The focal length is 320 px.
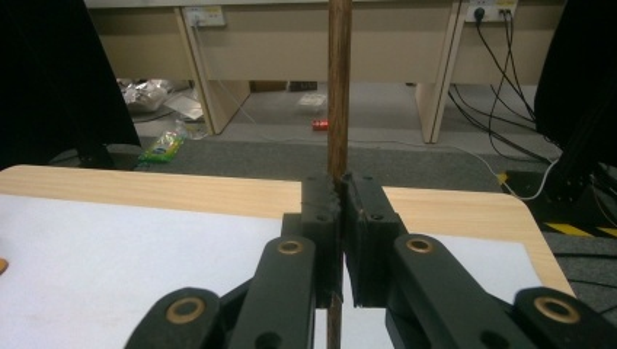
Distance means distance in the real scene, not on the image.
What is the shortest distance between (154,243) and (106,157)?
1483 millimetres

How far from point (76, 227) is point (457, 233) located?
1.485 ft

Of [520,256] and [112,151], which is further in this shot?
[112,151]

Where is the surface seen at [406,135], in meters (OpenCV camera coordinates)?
(0.539, -0.216, 1.739)

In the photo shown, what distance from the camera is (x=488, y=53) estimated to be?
1.332 metres

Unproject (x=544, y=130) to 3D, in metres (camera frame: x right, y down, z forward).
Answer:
(0.948, -0.181, 1.259)

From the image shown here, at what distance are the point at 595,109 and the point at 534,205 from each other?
1.309 feet

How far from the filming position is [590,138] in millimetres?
1069

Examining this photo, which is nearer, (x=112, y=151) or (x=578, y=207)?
(x=578, y=207)

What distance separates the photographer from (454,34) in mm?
1310

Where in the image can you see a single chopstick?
(338, 87)

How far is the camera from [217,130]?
1.848 metres

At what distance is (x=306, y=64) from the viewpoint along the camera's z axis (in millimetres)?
1516

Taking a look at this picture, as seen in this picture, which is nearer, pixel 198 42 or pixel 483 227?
pixel 483 227

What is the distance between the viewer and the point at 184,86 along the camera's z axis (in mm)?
2348

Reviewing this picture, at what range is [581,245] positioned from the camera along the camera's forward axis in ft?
3.569

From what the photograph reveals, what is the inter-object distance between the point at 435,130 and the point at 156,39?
1468 mm

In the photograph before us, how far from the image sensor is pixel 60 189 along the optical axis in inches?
18.56
